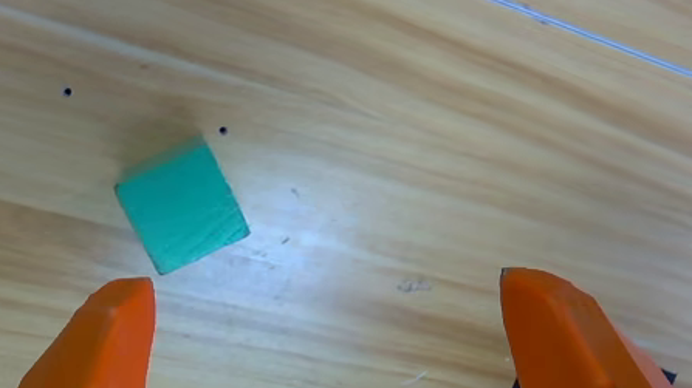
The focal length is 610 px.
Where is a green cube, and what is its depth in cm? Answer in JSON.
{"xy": [181, 206], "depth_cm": 23.6}
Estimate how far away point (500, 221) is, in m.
0.307
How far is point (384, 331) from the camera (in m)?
0.314
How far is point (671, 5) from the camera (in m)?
0.289
